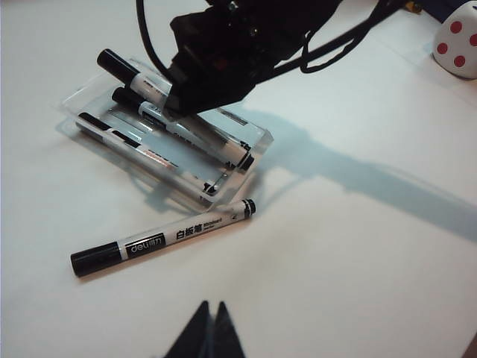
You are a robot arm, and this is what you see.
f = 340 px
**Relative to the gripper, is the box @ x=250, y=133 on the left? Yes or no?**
no

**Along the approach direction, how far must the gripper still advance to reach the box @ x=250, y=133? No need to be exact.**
0.24 m

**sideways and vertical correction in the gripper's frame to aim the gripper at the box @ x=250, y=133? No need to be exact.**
0.01 m right / 0.04 m down

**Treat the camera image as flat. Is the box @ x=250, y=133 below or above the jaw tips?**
above

